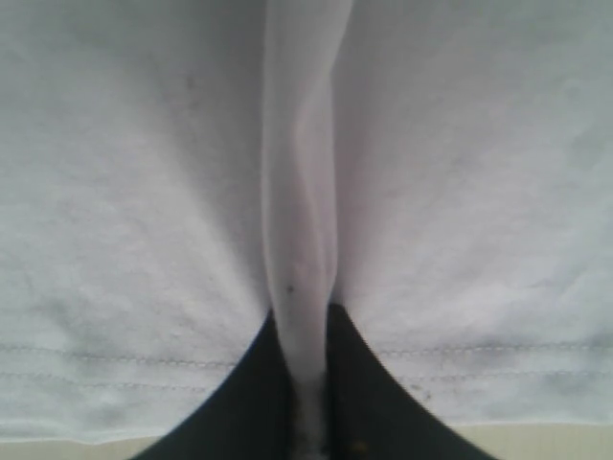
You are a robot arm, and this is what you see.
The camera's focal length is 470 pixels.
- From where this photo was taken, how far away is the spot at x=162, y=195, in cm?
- Seen from the camera, the spot at x=162, y=195 lies at a depth of 11.6 cm.
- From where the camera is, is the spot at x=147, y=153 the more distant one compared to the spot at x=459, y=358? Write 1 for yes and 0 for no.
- 0
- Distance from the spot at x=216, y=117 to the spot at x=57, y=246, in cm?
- The actual distance between the spot at x=57, y=246 and the spot at x=216, y=117 is close to 5.5 cm.
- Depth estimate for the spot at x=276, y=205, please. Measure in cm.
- The distance from the camera to the spot at x=276, y=205 comes out to 11.1 cm.
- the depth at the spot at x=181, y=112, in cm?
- The distance from the camera to the spot at x=181, y=112 is 10.6 cm.
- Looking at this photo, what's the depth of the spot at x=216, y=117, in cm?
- The photo places the spot at x=216, y=117 at a depth of 10.6 cm.
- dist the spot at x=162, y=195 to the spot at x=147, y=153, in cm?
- The distance from the spot at x=162, y=195 to the spot at x=147, y=153 is 1.1 cm.
